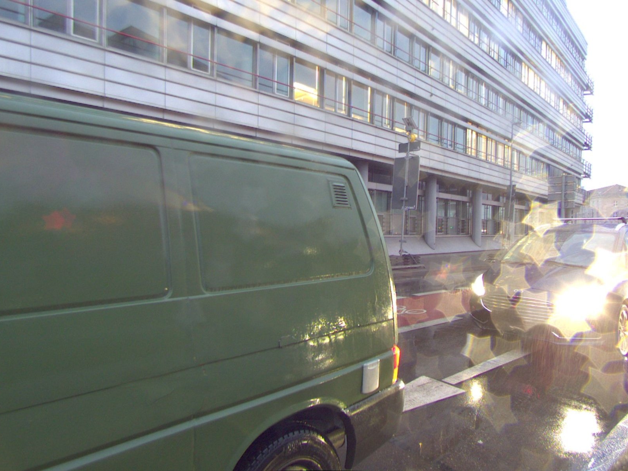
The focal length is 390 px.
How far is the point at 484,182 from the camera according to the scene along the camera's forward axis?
977 inches

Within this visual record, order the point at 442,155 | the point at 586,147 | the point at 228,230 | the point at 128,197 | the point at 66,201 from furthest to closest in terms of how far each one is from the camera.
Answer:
the point at 586,147, the point at 442,155, the point at 228,230, the point at 128,197, the point at 66,201

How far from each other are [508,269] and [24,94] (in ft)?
19.0

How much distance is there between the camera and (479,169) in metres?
23.7

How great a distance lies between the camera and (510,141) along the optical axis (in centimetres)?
2690

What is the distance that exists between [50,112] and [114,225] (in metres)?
0.40

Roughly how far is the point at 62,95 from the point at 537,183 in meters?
35.5

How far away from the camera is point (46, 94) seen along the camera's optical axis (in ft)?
4.04

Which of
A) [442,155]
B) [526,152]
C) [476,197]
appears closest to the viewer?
[442,155]

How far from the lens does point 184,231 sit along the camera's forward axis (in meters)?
1.25

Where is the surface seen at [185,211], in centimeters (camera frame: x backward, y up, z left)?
(-129, 8, 43)

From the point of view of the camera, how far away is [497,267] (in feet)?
18.7

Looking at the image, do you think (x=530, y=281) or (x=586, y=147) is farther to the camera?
(x=586, y=147)

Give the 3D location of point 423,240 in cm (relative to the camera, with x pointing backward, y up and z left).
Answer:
(-2107, -27, -594)

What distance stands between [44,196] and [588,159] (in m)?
53.7

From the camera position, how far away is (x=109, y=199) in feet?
3.83

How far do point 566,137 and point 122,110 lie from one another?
147 ft

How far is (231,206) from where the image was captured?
141 centimetres

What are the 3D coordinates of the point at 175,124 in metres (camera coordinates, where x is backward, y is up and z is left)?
(-1.50, 0.41, 0.53)

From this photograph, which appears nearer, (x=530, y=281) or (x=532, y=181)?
(x=530, y=281)

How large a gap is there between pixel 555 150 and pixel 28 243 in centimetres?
4094

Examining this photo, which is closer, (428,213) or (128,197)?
(128,197)

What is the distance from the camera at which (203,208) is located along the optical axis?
1.32 meters
